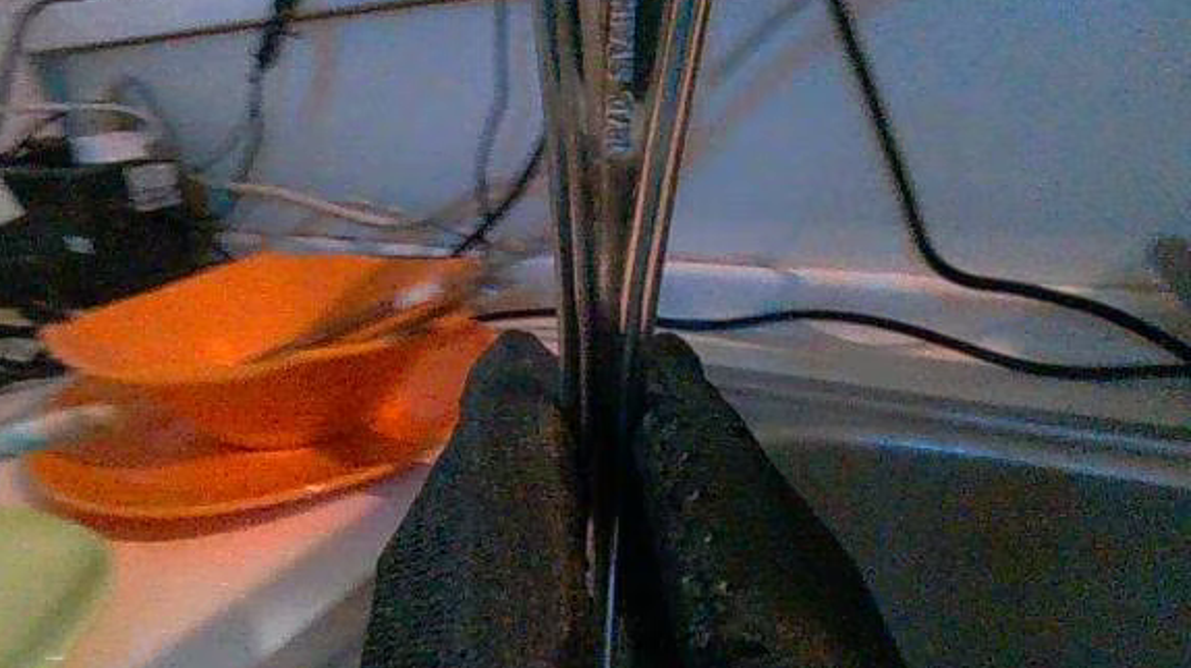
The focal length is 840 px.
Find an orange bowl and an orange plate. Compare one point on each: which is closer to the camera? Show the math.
Orange bowl: pixel (183, 339), depth ~ 42.5 cm
Orange plate: pixel (150, 467), depth ~ 35.1 cm
Comparison: 35.1 < 42.5
Closer: orange plate
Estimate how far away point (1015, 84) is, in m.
0.356
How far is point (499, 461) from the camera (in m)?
0.072
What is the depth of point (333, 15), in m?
0.555
